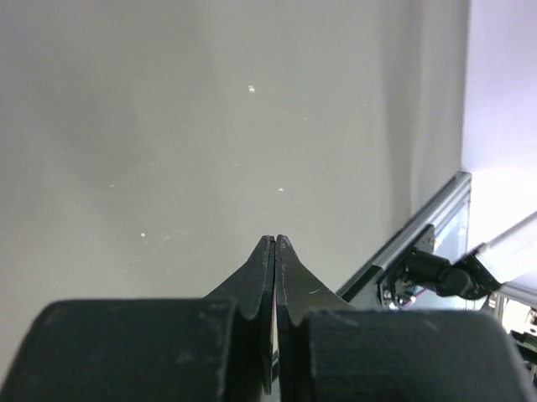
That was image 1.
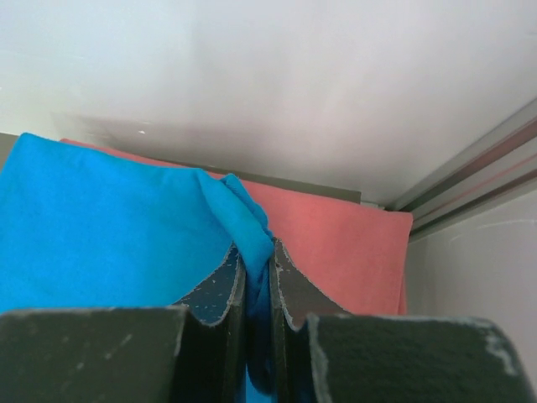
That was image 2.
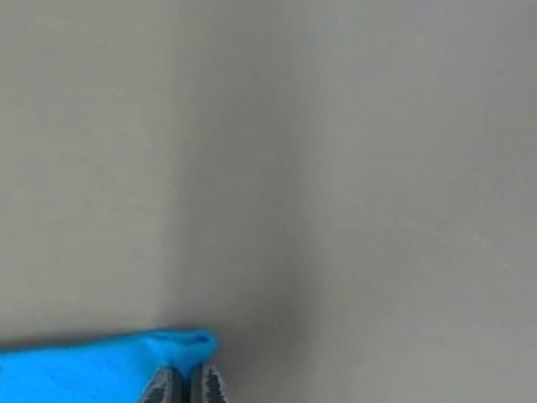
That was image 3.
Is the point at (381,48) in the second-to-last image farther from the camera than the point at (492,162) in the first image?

no

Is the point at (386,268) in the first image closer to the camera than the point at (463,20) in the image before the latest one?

no

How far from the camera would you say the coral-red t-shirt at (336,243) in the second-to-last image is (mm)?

222 mm

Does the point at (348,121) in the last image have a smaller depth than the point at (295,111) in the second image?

yes

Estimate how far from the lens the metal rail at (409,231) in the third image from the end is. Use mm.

590 mm

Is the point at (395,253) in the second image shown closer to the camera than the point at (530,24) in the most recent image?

no

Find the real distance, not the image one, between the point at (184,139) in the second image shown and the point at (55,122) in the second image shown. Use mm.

98 mm

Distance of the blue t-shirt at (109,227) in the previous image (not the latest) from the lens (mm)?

190 mm

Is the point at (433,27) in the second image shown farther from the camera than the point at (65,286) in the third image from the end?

no

